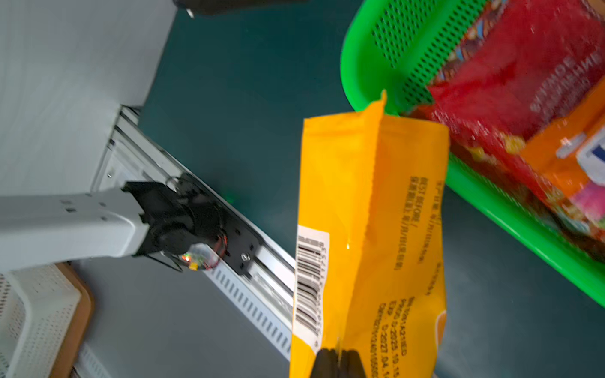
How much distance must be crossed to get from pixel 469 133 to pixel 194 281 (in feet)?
1.55

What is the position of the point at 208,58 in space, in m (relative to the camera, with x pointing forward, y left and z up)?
(0.521, 0.156, 0.206)

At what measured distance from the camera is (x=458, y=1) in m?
0.34

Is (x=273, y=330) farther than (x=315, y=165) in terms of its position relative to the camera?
Yes

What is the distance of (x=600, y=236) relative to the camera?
0.718 feet

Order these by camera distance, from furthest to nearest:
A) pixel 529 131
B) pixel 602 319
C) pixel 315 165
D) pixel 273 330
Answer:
pixel 273 330 > pixel 602 319 > pixel 529 131 > pixel 315 165

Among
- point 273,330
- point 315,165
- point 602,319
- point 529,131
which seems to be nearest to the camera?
point 315,165

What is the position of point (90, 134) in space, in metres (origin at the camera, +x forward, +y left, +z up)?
(0.614, 0.411, 0.097)

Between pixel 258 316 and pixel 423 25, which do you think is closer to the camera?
pixel 423 25

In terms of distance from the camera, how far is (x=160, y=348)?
0.55 meters

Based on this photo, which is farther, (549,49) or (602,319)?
(602,319)

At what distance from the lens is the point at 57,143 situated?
0.58 metres

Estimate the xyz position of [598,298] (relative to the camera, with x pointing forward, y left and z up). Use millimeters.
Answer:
(211, -245, -85)

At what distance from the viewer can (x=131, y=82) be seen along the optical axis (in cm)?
61.4

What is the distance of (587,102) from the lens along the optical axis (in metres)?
0.20

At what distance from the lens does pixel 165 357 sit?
542 millimetres

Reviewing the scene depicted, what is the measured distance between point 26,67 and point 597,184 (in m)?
0.73

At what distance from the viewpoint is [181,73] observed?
549 mm

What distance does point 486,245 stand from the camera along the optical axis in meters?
0.32

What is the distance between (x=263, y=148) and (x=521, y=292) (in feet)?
1.26

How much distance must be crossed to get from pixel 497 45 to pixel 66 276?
0.82 meters

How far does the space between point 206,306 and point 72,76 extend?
434 millimetres

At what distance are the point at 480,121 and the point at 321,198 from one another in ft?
0.70
